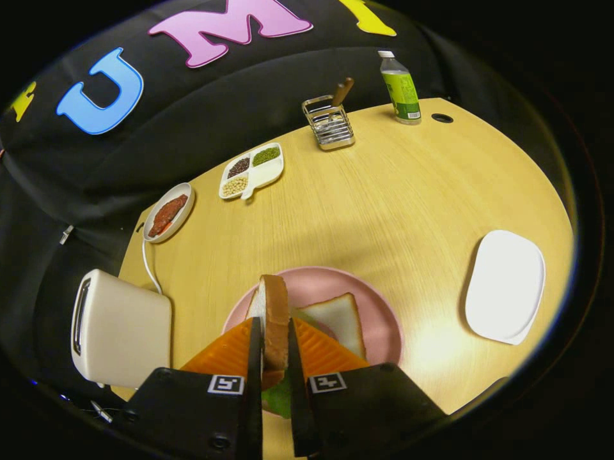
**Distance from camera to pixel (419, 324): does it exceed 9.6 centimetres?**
yep

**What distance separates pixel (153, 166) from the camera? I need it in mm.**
532 millimetres

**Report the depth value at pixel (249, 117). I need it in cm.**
50.7 centimetres

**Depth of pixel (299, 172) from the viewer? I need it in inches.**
16.2 inches

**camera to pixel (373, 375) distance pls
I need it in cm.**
6.5 centimetres

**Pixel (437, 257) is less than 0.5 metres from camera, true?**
yep

